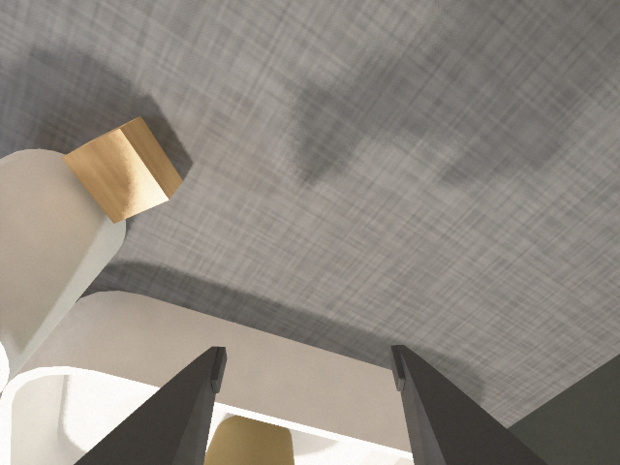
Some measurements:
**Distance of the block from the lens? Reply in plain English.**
6.9 inches from the camera.

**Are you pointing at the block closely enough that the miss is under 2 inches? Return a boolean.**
False

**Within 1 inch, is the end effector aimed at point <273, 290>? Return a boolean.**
False

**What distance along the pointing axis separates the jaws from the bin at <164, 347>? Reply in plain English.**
2.1 inches or so.

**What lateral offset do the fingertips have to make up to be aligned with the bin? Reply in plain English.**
Estimate: 3.2 inches to the left.

